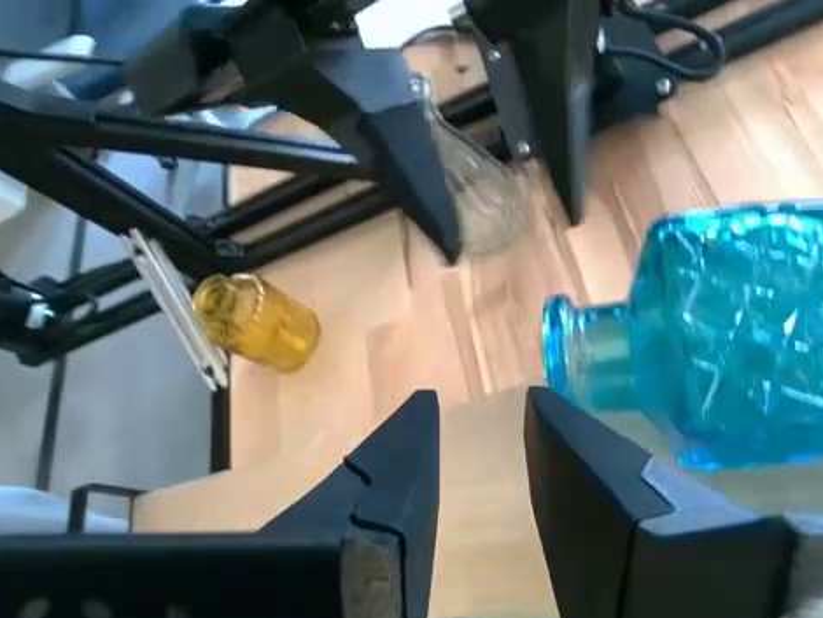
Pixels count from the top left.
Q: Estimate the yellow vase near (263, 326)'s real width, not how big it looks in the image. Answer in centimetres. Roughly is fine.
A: 6 centimetres.
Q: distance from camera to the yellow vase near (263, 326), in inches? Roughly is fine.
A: 17 inches.
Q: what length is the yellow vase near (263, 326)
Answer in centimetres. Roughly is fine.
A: 10 centimetres.
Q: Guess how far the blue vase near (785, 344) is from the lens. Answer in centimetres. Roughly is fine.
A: 15 centimetres.
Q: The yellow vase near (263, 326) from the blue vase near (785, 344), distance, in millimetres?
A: 362 millimetres.
